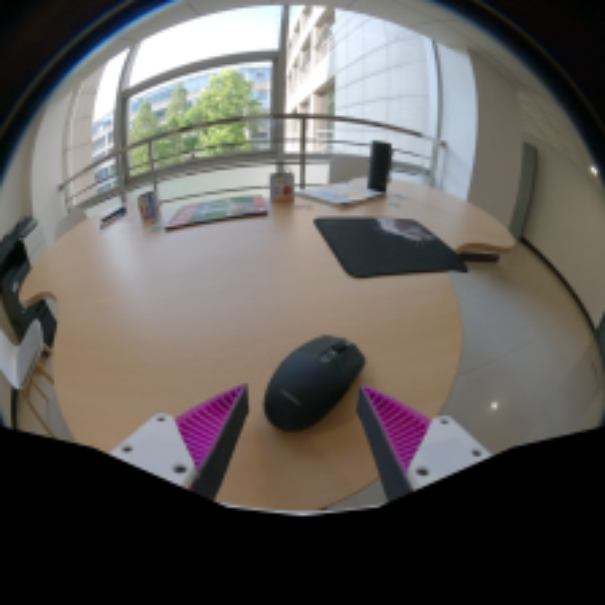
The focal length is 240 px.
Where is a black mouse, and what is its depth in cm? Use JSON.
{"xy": [314, 376], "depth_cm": 18.6}
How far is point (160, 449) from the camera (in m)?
0.068
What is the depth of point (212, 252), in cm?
41.8
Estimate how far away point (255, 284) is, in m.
0.340
